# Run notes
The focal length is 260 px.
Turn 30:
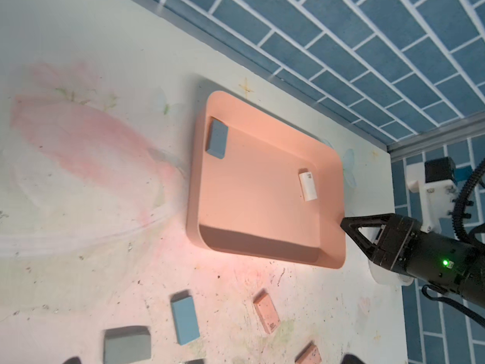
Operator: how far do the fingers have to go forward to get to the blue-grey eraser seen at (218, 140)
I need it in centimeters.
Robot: 29.2 cm or so.
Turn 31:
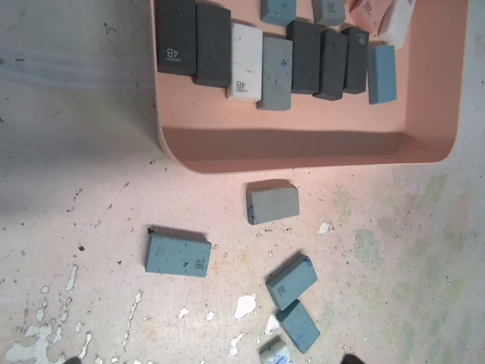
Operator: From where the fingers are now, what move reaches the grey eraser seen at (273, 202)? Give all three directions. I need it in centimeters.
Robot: The grey eraser seen at (273, 202) is 5.1 cm to the right, 0.1 cm up and 12.6 cm forward.
